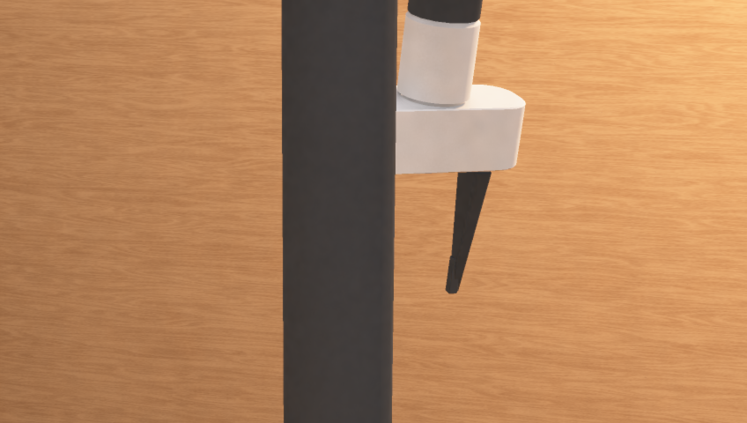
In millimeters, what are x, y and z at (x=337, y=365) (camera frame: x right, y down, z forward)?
(-15, 65, 622)

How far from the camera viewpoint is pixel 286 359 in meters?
0.637

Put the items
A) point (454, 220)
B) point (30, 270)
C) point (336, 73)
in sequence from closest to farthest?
point (336, 73), point (454, 220), point (30, 270)

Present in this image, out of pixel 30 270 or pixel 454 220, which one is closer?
pixel 454 220

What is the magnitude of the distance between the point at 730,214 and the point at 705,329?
12.20 inches

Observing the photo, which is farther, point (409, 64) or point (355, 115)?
point (409, 64)

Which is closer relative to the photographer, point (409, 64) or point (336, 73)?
point (336, 73)

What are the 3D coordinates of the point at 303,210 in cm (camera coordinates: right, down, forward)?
(-2.9, -0.1, 61.0)

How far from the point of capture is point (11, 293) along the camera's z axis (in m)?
4.367

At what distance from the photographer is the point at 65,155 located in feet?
14.015

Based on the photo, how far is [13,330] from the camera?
14.366ft

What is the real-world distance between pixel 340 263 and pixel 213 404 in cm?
370.1

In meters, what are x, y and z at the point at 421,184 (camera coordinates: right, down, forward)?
(0.131, -0.073, 4.017)

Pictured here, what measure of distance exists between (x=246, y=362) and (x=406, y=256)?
569 millimetres

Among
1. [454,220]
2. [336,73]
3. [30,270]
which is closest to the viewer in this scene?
[336,73]

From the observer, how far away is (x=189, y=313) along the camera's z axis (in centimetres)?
423.1

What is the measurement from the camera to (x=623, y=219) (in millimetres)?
3892

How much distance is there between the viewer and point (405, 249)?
4050mm

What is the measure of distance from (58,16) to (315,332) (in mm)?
3763

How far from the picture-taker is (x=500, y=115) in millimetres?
978

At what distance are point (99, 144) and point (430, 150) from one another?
3.380 m

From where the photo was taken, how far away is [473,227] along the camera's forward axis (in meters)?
1.025

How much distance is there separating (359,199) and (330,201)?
0.040 feet
